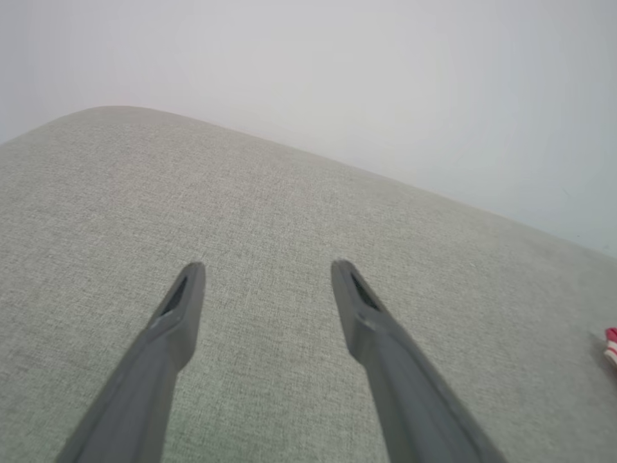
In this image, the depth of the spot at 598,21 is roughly 433 millimeters.
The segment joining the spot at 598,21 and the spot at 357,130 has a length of 344 millimeters.
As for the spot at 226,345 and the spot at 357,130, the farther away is the spot at 357,130.
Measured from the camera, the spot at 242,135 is 370 millimeters away.
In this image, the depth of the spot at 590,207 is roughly 616 millimeters.
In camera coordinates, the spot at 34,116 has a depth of 535 millimeters.
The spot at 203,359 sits 154 millimeters from the camera.
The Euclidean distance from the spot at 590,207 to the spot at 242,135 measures 643 millimeters.
